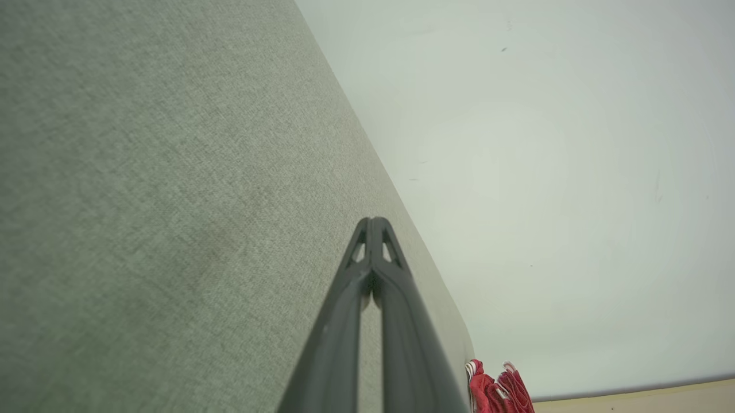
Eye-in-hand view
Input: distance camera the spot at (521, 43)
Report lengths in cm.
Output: Approximately 43 cm.
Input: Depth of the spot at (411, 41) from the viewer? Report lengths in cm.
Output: It's roughly 46 cm from the lens.
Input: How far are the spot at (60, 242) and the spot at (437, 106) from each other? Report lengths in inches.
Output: Around 20 in, point to point.
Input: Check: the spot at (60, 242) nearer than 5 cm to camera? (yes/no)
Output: no
